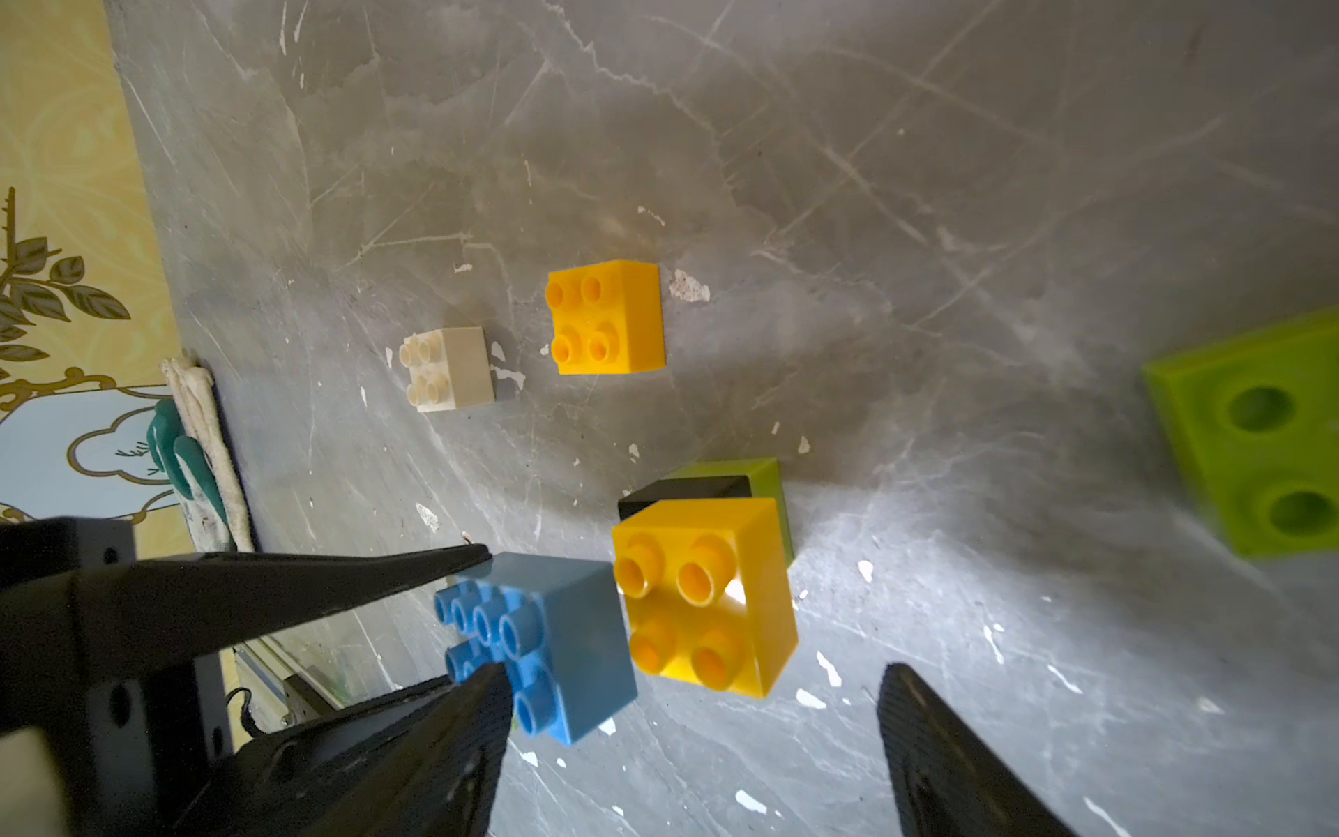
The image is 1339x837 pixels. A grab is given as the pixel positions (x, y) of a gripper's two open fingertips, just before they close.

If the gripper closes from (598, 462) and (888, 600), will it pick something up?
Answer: Yes

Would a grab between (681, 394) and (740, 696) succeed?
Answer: Yes

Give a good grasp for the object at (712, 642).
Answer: [[646, 402], [773, 697]]

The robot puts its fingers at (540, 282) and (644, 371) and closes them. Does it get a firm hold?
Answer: No

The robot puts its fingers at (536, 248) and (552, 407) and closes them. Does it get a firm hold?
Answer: No

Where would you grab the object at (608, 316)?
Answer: [[570, 405], [678, 216]]

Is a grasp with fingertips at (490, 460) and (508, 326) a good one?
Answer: No

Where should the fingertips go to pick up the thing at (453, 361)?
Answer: [[457, 280], [466, 451]]

